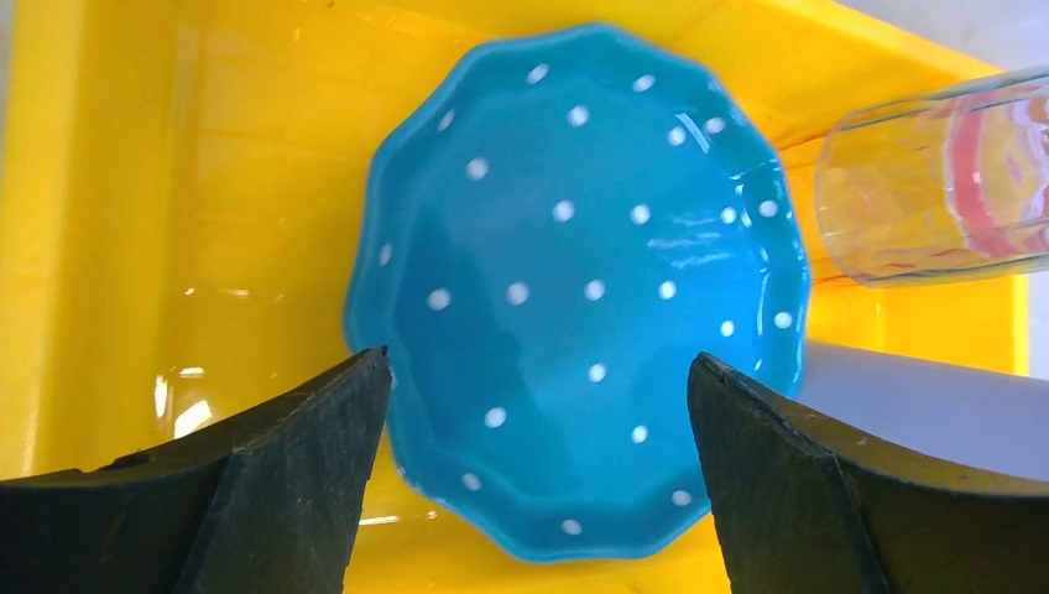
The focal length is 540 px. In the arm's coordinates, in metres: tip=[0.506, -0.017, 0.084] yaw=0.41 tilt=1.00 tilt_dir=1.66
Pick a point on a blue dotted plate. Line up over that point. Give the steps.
Blue dotted plate: pixel (580, 241)
Where the gripper would land: (480, 358)
Gap right in the image ≈ 0.038 m
Gap up in the image ≈ 0.043 m
Image right, in the arm's axes = (cos(yaw), sin(yaw)) = (cos(0.41), sin(0.41)) = (0.917, 0.399)
Image up, in the arm's axes = (-sin(yaw), cos(yaw)) = (-0.399, 0.917)
Move = gap right × image right + gap up × image up = 0.038 × (0.917, 0.399) + 0.043 × (-0.399, 0.917) = (0.018, 0.055) m
New position = tip + move = (0.506, -0.017) + (0.018, 0.055) = (0.524, 0.038) m
Length of the move = √(0.018² + 0.055²) = 0.058 m
Lined up before moving (within 0.02 m)? 0.058 ≥ 0.02, so no
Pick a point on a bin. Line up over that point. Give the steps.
Bin: pixel (205, 111)
Where the gripper would land: (480, 358)
Gap right in the image ≈ -0.087 m
Gap up in the image ≈ 0.079 m
Image right, in the arm's axes = (cos(yaw), sin(yaw)) = (cos(0.41), sin(0.41)) = (0.917, 0.399)
Image up, in the arm's axes = (-sin(yaw), cos(yaw)) = (-0.399, 0.917)
Move = gap right × image right + gap up × image up = -0.087 × (0.917, 0.399) + 0.079 × (-0.399, 0.917) = (-0.111, 0.038) m
New position = tip + move = (0.506, -0.017) + (-0.111, 0.038) = (0.395, 0.021) m
Length of the move = √((-0.111)² + 0.038²) = 0.117 m
Lined up before moving (within 0.02 m)? 0.117 ≥ 0.02, so no
